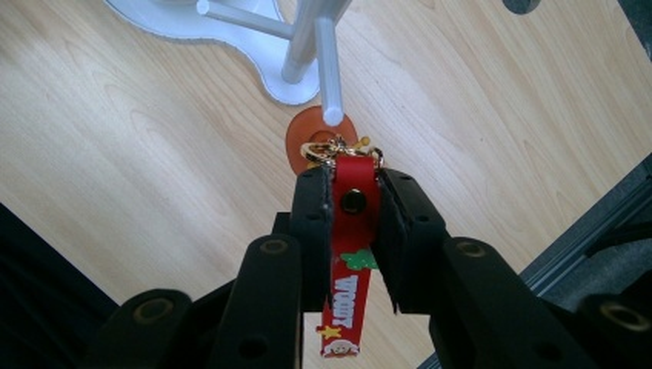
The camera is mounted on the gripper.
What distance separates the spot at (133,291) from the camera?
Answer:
12.9 inches.
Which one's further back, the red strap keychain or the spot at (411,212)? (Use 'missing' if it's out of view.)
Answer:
The red strap keychain.
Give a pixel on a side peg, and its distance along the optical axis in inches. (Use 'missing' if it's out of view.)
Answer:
(326,69), 5.0 inches
